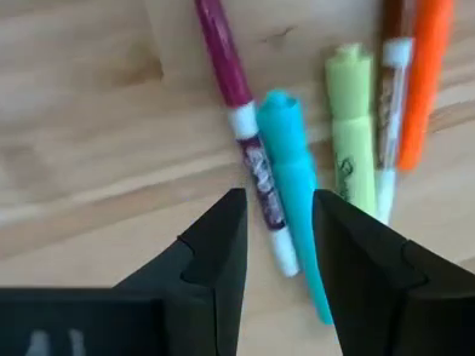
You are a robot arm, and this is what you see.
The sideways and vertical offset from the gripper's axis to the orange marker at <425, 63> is 3 inches to the right and 1 inch up.
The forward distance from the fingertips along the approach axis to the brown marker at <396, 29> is 3 inches.
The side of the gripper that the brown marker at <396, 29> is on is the right.
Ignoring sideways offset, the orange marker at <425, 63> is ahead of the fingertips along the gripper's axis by 3 inches.
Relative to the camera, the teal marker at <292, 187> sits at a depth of 7 inches.
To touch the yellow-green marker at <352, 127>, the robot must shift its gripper 1 inch to the right, 0 inches up and 3 inches forward.
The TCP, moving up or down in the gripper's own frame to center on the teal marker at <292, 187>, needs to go 1 inch down.
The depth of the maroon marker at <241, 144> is 7 inches.
